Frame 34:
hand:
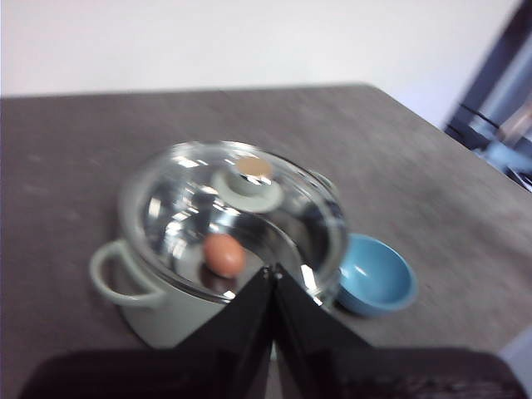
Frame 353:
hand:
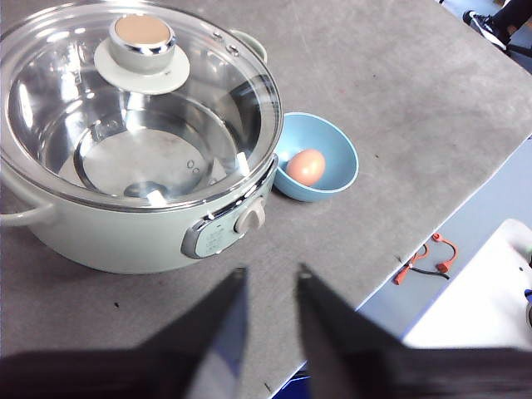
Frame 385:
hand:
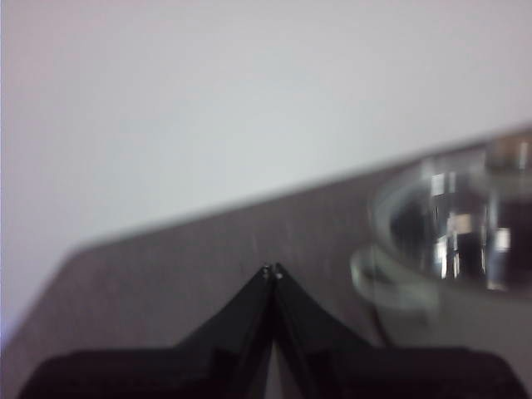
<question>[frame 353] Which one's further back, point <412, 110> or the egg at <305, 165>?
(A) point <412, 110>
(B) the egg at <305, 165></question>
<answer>A</answer>
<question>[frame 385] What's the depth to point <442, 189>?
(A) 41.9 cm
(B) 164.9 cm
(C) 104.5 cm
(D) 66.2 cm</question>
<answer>A</answer>
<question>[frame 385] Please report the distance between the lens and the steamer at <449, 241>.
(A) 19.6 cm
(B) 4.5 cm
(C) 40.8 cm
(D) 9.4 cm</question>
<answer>C</answer>
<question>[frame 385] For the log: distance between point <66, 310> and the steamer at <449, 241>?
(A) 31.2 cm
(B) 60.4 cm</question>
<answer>B</answer>
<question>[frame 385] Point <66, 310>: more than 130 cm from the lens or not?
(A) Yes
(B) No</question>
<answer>B</answer>
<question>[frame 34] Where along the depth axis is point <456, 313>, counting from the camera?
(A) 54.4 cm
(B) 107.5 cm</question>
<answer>A</answer>
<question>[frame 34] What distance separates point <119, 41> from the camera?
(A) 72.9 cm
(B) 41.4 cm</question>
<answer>A</answer>
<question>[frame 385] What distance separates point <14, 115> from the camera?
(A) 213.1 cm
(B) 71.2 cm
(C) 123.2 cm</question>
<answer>B</answer>
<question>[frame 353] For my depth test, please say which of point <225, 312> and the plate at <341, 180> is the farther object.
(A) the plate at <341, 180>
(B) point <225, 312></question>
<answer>A</answer>
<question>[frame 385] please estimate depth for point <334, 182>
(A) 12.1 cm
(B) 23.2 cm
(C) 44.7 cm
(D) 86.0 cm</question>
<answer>D</answer>
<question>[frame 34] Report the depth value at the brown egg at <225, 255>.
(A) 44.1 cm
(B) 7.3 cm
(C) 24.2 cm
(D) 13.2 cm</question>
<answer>A</answer>
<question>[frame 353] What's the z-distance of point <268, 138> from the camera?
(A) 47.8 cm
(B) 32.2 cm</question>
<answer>B</answer>
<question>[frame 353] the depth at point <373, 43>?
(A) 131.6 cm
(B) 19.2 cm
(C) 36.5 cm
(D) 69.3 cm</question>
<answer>D</answer>
